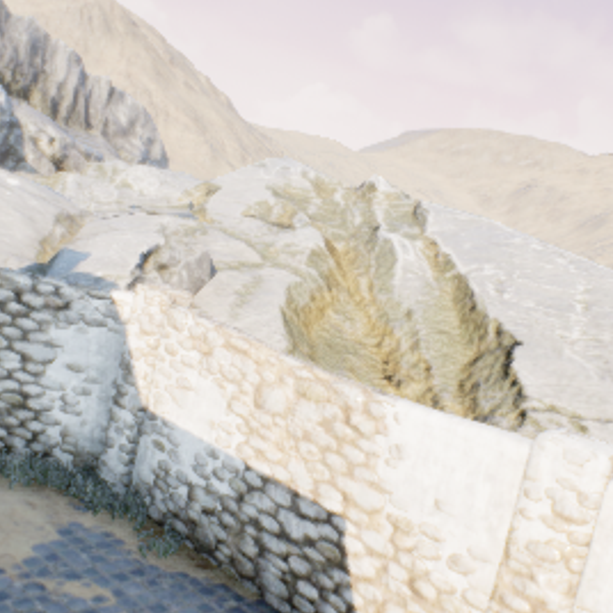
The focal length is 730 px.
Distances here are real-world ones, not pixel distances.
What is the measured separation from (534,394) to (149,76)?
74029 mm

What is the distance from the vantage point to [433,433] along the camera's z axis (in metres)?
7.78

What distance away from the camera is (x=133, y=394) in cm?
1083

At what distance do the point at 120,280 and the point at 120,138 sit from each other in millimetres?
28242

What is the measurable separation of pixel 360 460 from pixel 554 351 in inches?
181

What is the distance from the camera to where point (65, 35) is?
245 ft

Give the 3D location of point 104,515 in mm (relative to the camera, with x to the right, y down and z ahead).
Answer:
(-2872, 2960, 10413)

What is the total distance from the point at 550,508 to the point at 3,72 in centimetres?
3009

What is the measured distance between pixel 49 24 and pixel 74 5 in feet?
14.6

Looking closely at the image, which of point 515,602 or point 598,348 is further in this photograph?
point 598,348

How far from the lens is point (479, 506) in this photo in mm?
7392

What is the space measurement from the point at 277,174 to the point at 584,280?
37.3 ft

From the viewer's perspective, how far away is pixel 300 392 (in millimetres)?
8995

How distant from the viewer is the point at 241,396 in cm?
964

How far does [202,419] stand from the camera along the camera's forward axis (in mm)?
10071

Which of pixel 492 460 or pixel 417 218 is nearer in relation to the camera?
pixel 492 460

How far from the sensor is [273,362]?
932cm

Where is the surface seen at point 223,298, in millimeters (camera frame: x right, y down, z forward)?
(-1571, -162, 13765)

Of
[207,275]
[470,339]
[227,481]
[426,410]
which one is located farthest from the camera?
[207,275]

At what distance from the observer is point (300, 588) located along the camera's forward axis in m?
8.80

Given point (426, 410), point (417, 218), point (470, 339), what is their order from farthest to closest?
point (417, 218)
point (470, 339)
point (426, 410)

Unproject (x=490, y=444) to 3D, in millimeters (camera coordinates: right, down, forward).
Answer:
(1845, 1381, 7350)

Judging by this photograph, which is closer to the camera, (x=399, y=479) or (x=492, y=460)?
(x=492, y=460)
